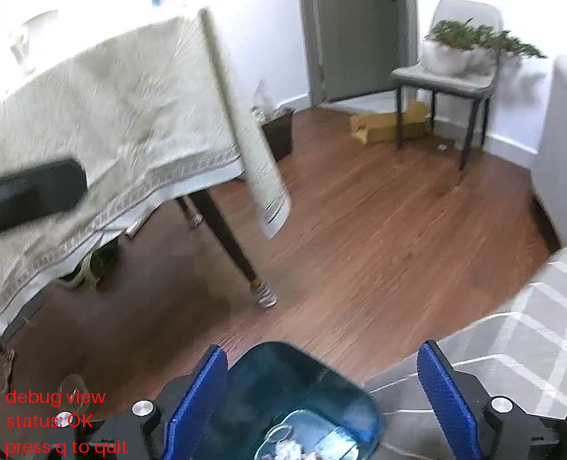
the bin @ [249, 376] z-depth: 0.434 m.
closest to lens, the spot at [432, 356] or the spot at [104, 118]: The spot at [432, 356].
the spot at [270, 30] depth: 1.703 m.
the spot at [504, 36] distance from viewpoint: 0.810 m.
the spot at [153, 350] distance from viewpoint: 0.768 m.
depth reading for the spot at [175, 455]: 0.060 m.
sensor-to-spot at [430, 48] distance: 0.984 m.
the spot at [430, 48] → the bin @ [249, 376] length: 1.313 m.
